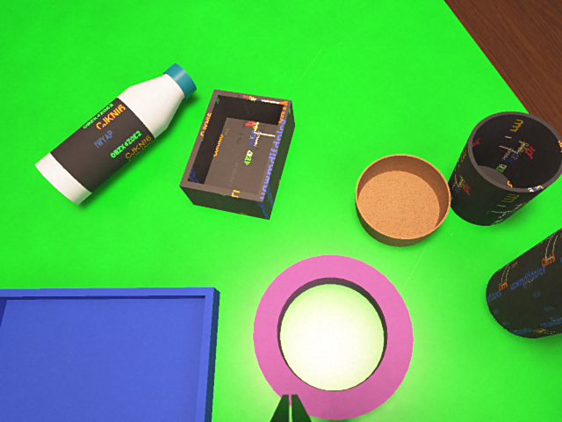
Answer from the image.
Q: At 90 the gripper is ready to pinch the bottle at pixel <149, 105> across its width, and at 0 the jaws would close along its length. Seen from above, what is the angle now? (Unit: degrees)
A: 44
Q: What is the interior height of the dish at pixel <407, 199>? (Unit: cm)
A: 2.3
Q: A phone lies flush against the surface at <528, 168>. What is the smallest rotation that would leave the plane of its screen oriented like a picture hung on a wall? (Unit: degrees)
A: 2
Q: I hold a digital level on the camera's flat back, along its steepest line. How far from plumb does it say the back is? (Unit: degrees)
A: 67
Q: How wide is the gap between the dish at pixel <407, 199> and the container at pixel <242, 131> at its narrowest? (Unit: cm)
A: 6.5
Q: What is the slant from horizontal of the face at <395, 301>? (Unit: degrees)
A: 0
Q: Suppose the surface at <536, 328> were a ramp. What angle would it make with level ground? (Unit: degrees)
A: 90
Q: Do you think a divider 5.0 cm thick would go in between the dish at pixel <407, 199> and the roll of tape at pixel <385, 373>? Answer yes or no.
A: no
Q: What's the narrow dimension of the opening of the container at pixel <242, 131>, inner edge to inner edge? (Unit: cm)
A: 5.8
